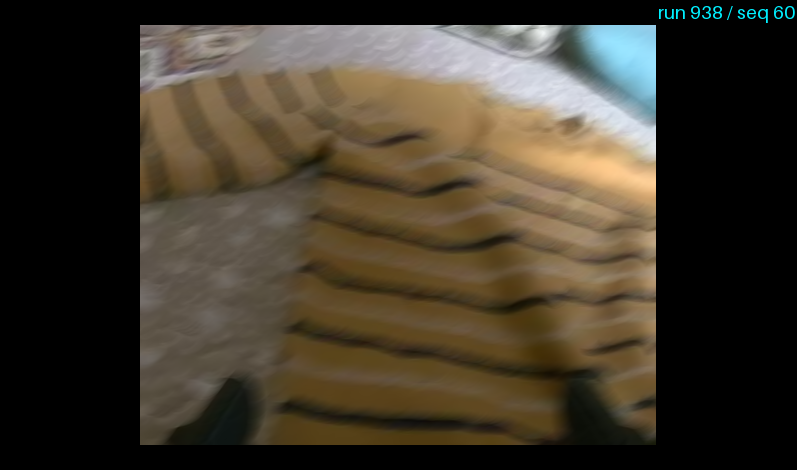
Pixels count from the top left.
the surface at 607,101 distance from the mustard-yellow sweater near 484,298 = 20 inches
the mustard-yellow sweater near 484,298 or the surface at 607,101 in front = the mustard-yellow sweater near 484,298
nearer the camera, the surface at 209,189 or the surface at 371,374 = the surface at 371,374
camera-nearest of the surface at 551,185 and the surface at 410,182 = the surface at 410,182
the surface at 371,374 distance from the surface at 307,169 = 6 inches
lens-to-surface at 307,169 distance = 11 inches
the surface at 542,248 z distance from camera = 11 inches
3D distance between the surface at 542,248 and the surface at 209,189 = 8 inches
